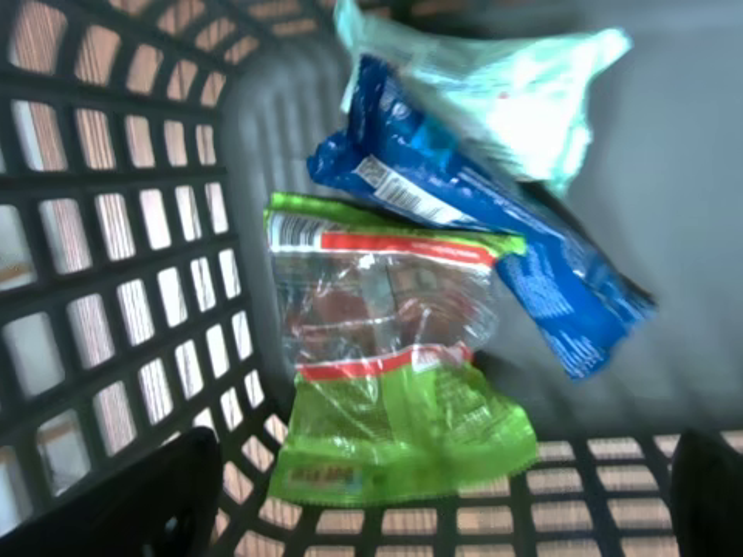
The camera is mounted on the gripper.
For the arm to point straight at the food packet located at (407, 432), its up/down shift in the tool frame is 0.107 metres down.
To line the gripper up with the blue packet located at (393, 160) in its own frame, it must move 0.024 metres up.
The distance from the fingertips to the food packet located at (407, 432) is 0.163 metres.
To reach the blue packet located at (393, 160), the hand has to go left.
